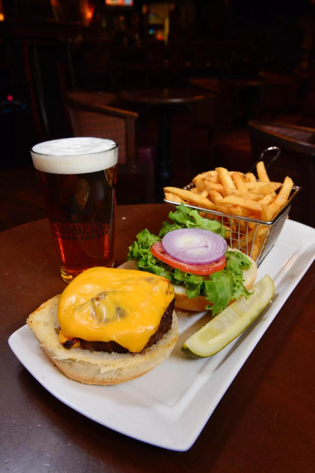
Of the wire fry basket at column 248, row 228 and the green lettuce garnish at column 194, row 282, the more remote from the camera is the wire fry basket.
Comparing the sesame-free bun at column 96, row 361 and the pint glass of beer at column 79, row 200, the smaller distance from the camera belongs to the sesame-free bun.
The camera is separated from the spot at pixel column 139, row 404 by 379 millimetres.
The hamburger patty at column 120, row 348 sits 387 millimetres from the camera.
